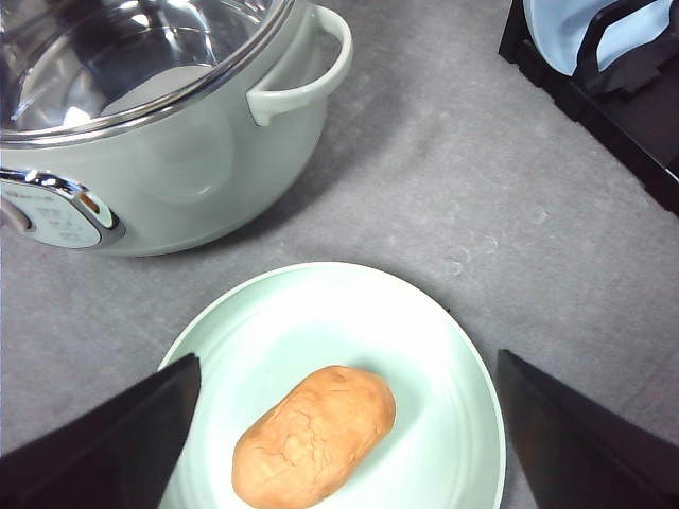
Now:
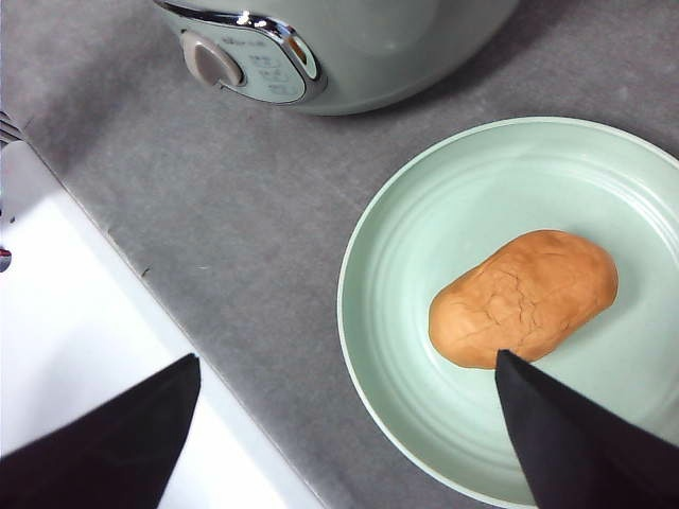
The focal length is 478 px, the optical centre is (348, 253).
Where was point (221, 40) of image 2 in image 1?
[4, 193]
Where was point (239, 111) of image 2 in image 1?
[30, 248]
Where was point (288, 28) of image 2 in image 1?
[79, 185]
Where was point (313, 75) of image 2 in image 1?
[108, 224]
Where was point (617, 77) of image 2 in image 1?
[387, 227]
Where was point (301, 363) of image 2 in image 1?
out of view
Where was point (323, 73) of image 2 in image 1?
[120, 222]
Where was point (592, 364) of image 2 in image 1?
[384, 486]
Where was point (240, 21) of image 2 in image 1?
[27, 179]
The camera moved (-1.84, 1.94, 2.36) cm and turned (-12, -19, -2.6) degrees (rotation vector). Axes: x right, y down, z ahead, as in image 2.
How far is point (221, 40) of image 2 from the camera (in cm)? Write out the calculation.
In image 1: (4, 193)
Lens distortion: small
Corrected for the turn = (4, 193) rotated by (12, 19, 2.6) degrees = (199, 94)
Disparity in y = 94 − 40 = 54 px
Pixels from centre = 94 − 253 = -159 px
Depth = (focal length × move down − pixels from centre × move ahead) ÷ disparity = (478 × 1.94 − (-159) × 2.36) ÷ 54 = (927.32 − (-375.24)) ÷ 54 = 1302.56 ÷ 54 = 24.1 cm
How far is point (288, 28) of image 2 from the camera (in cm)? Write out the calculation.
In image 1: (79, 185)
Lens distortion: small
Corrected for the turn = (79, 185) rotated by (12, 19, 2.6) degrees = (258, 84)
Disparity in y = 84 − 28 = 56 px
Pixels from centre = 84 − 253 = -169 px
Depth = (focal length × move down − pixels from centre × move ahead) ÷ disparity = (478 × 1.94 − (-169) × 2.36) ÷ 56 = (927.32 − (-398.84)) ÷ 56 = 1326.16 ÷ 56 = 23.7 cm
